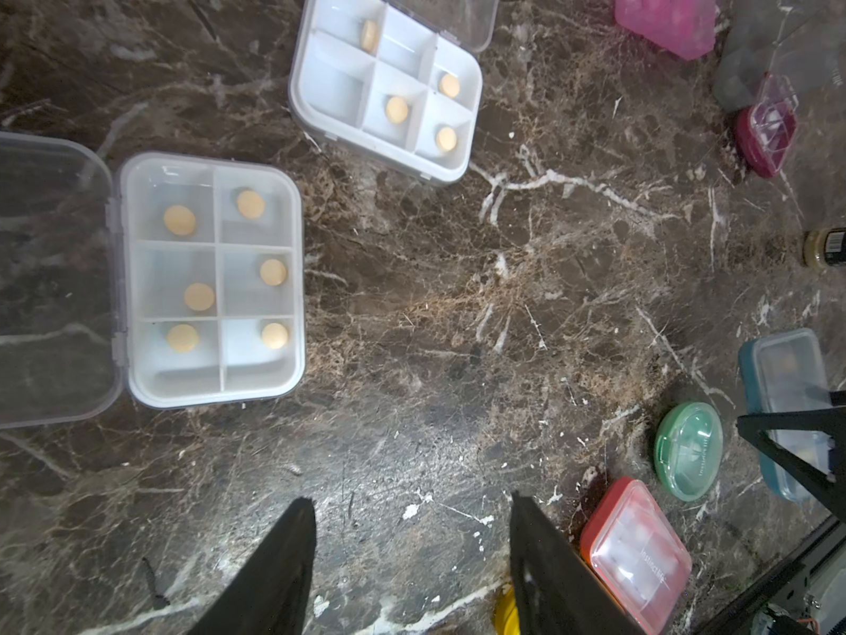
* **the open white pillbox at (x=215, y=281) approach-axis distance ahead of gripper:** 8.0 centimetres
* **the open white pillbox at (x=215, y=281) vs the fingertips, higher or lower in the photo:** higher
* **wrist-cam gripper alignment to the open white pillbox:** 8.3 centimetres left, then 3.3 centimetres up
